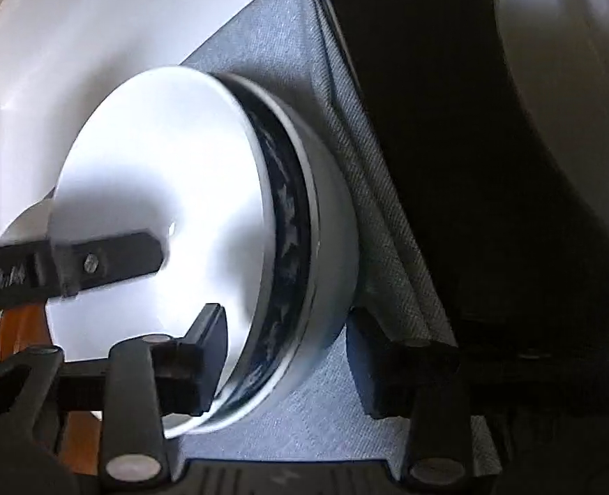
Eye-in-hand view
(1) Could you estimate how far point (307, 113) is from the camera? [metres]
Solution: 0.193 m
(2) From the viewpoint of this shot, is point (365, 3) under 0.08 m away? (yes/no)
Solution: no
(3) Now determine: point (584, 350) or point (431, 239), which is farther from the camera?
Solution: point (431, 239)
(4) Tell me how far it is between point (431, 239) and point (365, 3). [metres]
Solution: 0.095 m
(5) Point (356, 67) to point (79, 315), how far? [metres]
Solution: 0.139 m
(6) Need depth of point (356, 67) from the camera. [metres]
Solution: 0.185 m
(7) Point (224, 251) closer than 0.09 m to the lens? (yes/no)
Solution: no
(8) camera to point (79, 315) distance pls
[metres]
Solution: 0.181 m
